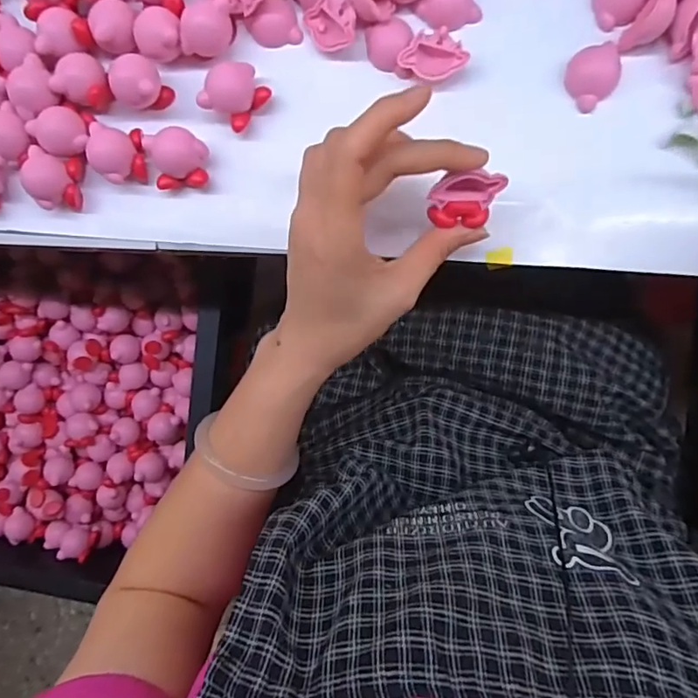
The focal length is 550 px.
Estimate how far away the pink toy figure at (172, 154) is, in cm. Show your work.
Endpoints: (145, 151), (209, 151)
Real size ~ 3.9 cm
Size in the image = 209 - 145 = 64 px
Depth = focal length * real size / size in the image = 550 * 3.9 / 64 = 33.5 cm
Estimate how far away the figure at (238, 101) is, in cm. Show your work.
Endpoints: (212, 67), (264, 105)
Real size ~ 3.9 cm
Size in the image = sqrt((264 - 212)**2 + (105 - 67)**2) = 64 px
Depth = focal length * real size / size in the image = 550 * 3.9 / 64 = 33.5 cm
